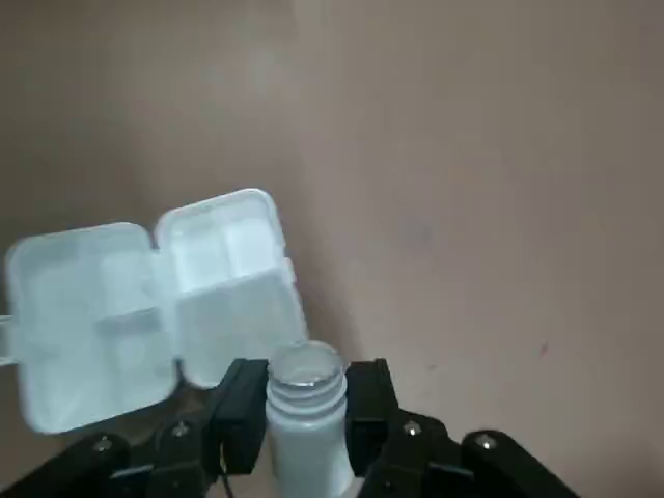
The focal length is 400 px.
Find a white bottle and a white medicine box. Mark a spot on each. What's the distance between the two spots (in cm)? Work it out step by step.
White bottle: pixel (305, 407), depth ≈ 11.9 cm
White medicine box: pixel (107, 306), depth ≈ 23.3 cm
Difference across the image ≈ 12.5 cm
Depth difference = 23.3 - 11.9 = 11.4 cm
Straight-line distance = √(difference across the image² + depth difference²) = √(12.5² + 11.4²) = 16.9 cm
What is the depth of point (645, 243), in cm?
28.9
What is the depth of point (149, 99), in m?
0.272
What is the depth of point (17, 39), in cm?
27.0
